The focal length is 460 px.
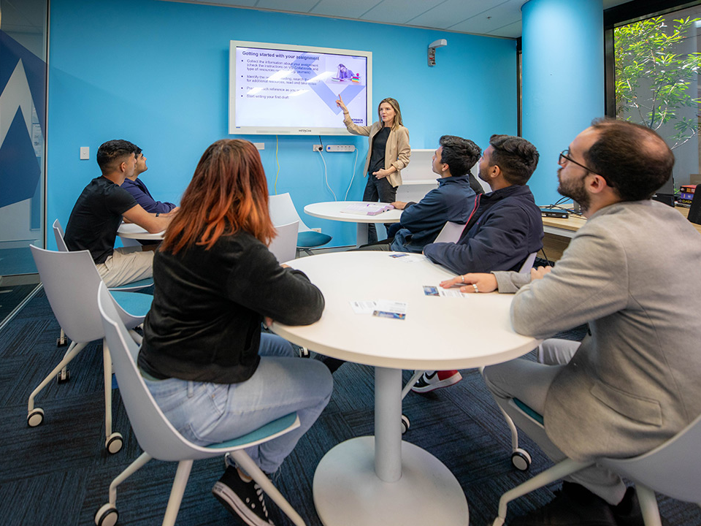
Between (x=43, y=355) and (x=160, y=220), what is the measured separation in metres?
1.04

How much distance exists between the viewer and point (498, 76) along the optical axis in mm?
6039

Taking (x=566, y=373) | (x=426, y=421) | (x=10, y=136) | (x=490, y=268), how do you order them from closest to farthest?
1. (x=566, y=373)
2. (x=490, y=268)
3. (x=426, y=421)
4. (x=10, y=136)

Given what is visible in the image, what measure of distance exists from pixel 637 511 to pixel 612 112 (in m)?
4.87

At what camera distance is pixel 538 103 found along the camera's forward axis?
4.69 m

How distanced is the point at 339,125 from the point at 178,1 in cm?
200

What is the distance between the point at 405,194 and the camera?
5.67 metres

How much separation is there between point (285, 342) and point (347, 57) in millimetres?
4351

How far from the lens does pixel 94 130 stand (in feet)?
14.7

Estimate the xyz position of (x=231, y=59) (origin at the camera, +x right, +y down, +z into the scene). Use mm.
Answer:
(-1200, -2061, 4668)

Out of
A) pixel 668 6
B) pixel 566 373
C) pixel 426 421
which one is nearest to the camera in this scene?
pixel 566 373

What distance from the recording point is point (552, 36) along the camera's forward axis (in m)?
4.52

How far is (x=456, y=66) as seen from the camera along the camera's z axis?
5.81 meters

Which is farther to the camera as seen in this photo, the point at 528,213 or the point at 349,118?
the point at 349,118

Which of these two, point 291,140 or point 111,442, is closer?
point 111,442

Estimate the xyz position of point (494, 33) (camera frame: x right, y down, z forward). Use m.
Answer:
(1.85, -2.92, 5.85)

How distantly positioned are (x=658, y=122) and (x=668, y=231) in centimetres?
446

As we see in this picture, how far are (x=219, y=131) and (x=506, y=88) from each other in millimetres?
3788

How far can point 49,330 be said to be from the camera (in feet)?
10.2

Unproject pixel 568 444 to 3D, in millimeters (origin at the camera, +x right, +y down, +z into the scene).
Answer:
(528, 439, 1107)

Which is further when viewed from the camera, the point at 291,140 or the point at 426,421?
the point at 291,140

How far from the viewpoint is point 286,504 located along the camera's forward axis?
1316 millimetres

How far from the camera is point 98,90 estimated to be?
4462 mm
